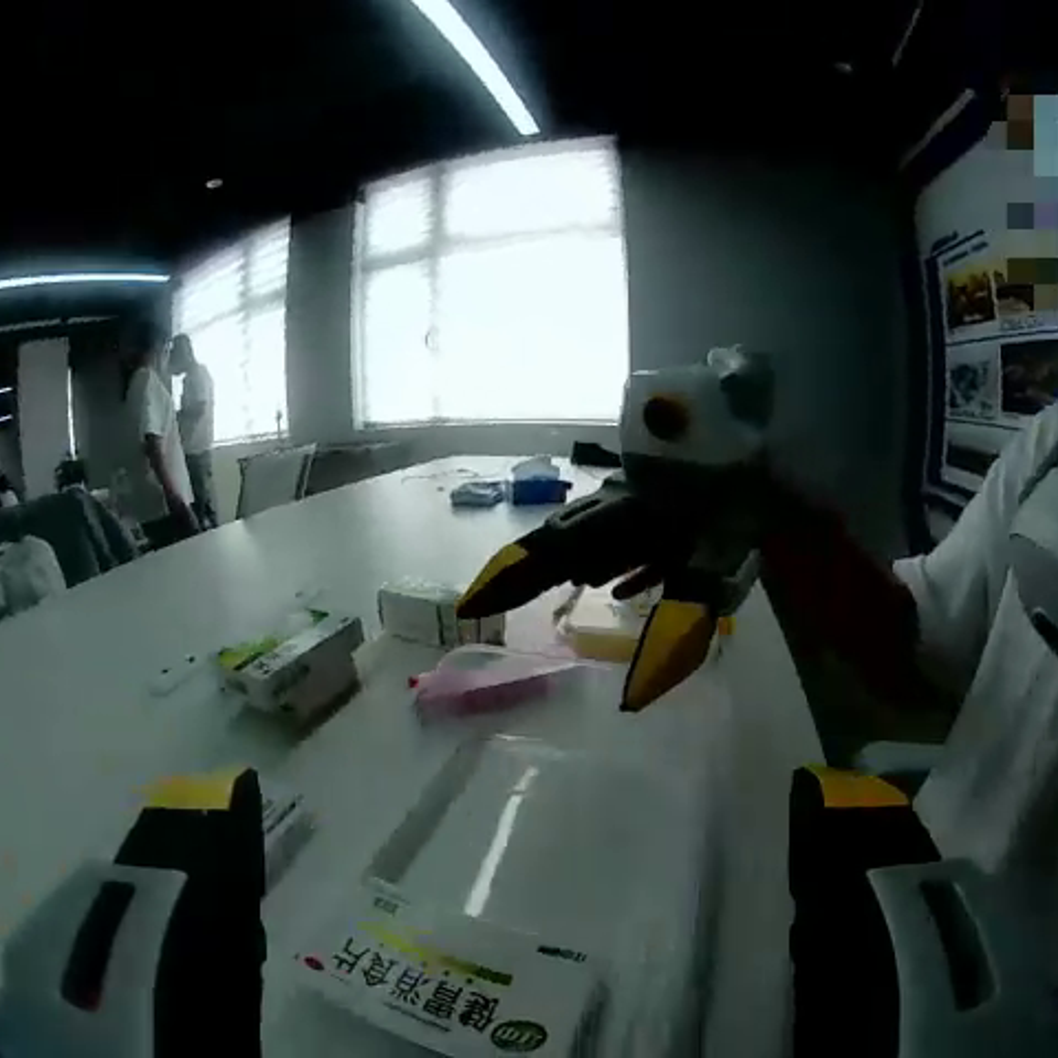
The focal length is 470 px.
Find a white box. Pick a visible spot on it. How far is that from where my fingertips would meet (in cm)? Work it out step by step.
Where the fingertips would meet: pixel (525, 744), depth ≈ 12.4 cm
White box: pixel (417, 607), depth ≈ 45.0 cm
Ahead = object depth - fingertip depth = 45.0 - 12.4 = 32.6 cm
Right of the fingertips ≈ -11.2 cm
Down from the fingertips ≈ -0.8 cm
Total distance = √(ahead² + right² + down²) = √(32.6² + (-11.2)² + (-0.8)²) = 34.5 cm
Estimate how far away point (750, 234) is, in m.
1.800
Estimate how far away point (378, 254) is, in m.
2.514
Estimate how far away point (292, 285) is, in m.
2.720
